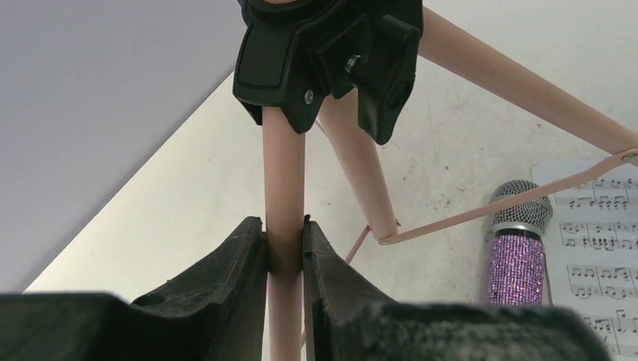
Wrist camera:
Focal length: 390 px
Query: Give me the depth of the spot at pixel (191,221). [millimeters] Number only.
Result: 475
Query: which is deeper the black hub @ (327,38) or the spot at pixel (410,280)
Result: spot at pixel (410,280)
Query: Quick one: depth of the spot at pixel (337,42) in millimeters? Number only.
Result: 106
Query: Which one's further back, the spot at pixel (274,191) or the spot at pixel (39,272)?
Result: spot at pixel (39,272)
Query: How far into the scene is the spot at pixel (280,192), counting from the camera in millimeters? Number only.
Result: 123
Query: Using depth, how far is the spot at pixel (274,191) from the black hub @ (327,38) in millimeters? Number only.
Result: 48
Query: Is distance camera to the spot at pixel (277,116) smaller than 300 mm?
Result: yes
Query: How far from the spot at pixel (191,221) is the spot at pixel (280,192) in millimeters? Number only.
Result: 384
